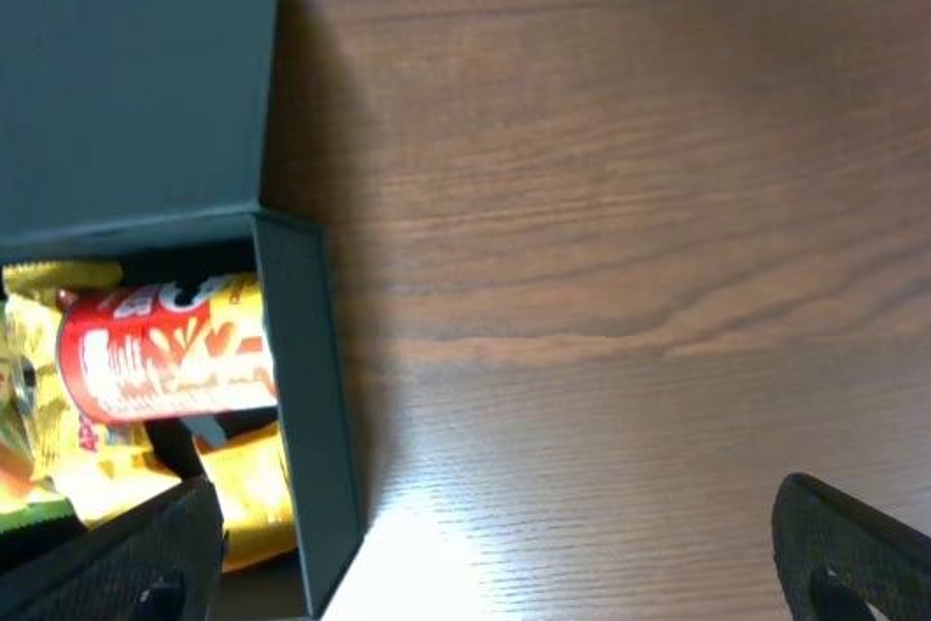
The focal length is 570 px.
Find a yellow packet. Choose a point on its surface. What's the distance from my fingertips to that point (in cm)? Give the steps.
Where the fingertips would meet: at (487, 521), depth ≈ 9.5 cm
Yellow packet: at (245, 464), depth ≈ 26.3 cm
Forward = object depth − fingertip depth = 26.3 − 9.5 = 16.8 cm
Right of the fingertips ≈ -11.3 cm
Down from the fingertips ≈ 3.6 cm
Total distance = √(forward² + right² + down²) = √(16.8² + (-11.3)² + 3.6²) = 20.6 cm
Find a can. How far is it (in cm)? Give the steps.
Pixel: (165, 357)
Edges: (57, 364), (266, 338)
Apparent size = √((266 − 57)² + (364 − 338)²) = 211 px
Physical size ≈ 8.8 cm
Distance = focal length × physical size / apparent size = 570 × 8.8 / 211 = 23.8 cm
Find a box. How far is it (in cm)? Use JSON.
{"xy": [102, 95], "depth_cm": 25.2}
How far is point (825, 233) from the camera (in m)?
0.306
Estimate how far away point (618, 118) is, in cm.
30.5
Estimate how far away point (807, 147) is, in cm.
30.4
